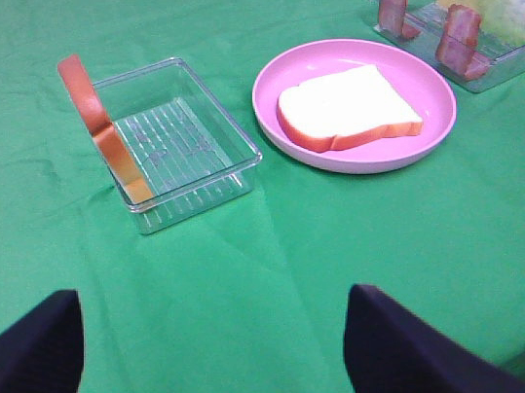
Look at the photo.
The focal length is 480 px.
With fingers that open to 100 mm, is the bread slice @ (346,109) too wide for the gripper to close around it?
yes
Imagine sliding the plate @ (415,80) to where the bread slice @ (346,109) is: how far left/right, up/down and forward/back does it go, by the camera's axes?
left: 88 mm; down: 39 mm; back: 38 mm
